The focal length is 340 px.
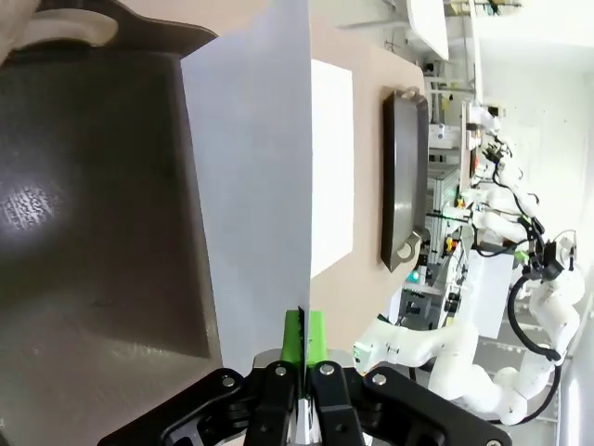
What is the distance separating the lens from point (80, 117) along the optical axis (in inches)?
7.51

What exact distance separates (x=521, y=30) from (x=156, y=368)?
15.056ft

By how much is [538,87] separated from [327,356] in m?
5.19

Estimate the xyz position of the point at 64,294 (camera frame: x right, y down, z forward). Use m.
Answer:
(-0.162, 0.048, 0.197)

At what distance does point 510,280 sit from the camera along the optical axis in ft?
6.66

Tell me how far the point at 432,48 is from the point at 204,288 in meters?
1.16

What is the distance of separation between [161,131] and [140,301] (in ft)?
0.46

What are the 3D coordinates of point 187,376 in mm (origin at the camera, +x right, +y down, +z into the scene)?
(-106, 152, 305)

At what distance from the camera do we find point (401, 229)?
0.80 metres

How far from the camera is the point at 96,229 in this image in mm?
215

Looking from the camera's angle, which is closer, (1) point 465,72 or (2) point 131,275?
(2) point 131,275

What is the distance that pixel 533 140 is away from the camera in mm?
3812

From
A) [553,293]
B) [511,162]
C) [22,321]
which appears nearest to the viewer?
[22,321]

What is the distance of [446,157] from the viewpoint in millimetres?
3465

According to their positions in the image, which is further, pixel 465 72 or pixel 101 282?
pixel 465 72

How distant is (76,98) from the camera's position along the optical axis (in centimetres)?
18.5

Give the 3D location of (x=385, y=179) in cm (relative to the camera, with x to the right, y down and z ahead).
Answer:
(18.9, -9.5, 66.3)

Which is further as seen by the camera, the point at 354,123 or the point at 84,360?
the point at 354,123

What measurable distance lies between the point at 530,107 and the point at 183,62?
16.693ft

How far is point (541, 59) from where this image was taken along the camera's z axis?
10.786 ft

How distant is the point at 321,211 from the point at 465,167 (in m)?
1.93

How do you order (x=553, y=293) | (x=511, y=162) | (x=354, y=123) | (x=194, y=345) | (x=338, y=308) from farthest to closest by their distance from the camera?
(x=511, y=162), (x=553, y=293), (x=338, y=308), (x=354, y=123), (x=194, y=345)

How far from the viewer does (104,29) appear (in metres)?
0.18
